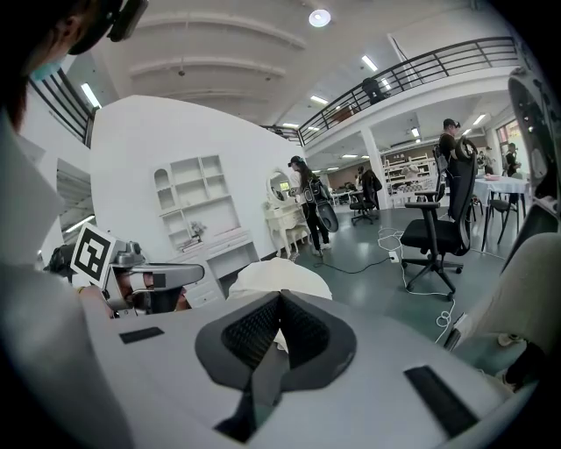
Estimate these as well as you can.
Prompt: Which one is less deep in the scene, pixel (265, 103) or pixel (216, 129)?
Response: pixel (216, 129)

Prompt: how far away is pixel (284, 129) from pixel (280, 207)
Response: 3.82 metres

Prompt: What distance separates pixel (184, 174) from pixel (265, 103)?
Response: 5.75 metres

